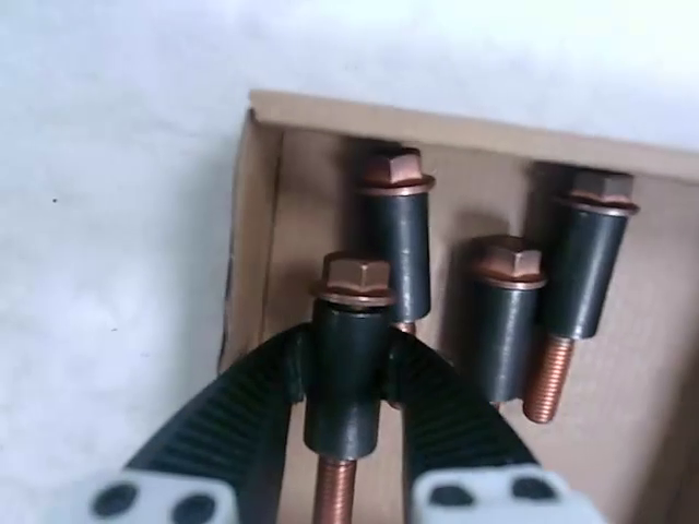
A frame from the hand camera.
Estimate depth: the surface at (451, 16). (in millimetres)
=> Roughly 133 millimetres.
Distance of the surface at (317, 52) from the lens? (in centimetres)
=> Roughly 13.4 centimetres.
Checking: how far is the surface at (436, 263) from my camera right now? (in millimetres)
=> Roughly 156 millimetres.
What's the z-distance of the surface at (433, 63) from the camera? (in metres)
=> Roughly 0.136 metres.
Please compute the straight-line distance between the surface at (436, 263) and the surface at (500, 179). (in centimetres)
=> Roughly 3.2 centimetres.
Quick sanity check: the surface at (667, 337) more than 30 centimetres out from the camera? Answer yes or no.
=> No.
